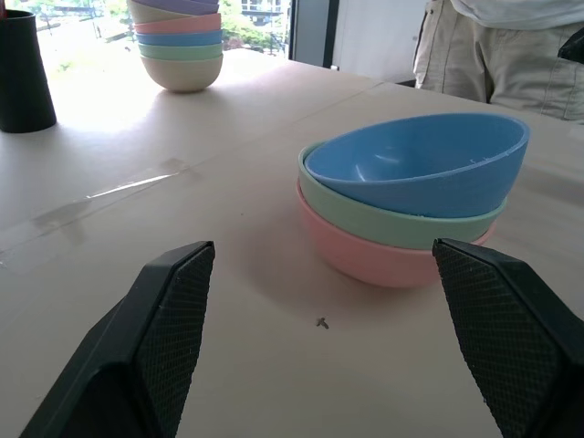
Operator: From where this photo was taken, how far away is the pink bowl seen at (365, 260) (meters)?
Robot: ~0.211 m
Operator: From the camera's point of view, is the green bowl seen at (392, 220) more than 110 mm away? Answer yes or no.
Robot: yes
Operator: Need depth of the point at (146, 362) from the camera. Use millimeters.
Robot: ~60 mm
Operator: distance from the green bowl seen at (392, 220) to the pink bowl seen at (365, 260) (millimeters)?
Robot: ~33 mm
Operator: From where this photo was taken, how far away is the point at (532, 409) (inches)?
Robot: ~2.5 in
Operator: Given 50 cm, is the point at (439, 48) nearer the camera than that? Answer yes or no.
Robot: no
